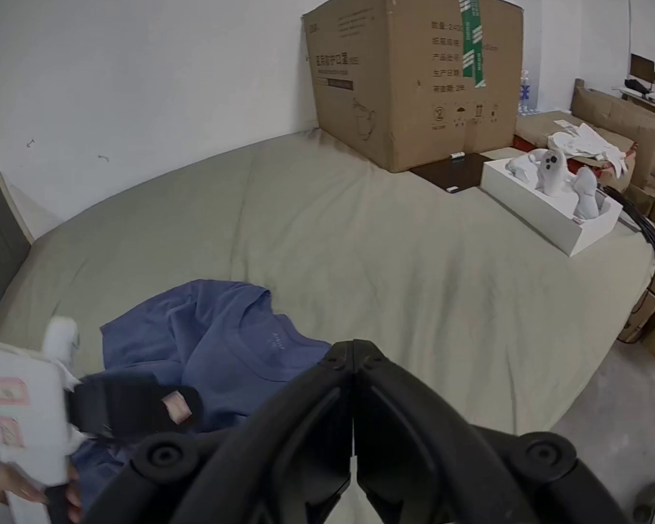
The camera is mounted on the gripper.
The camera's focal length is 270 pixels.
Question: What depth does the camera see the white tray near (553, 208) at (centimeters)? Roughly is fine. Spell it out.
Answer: thirty-seven centimetres

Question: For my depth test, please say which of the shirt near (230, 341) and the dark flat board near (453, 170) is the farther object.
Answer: the dark flat board

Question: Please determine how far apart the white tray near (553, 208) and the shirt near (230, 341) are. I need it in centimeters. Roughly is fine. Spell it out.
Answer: fifty-six centimetres

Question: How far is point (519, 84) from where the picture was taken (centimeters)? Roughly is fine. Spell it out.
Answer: fifty-nine centimetres

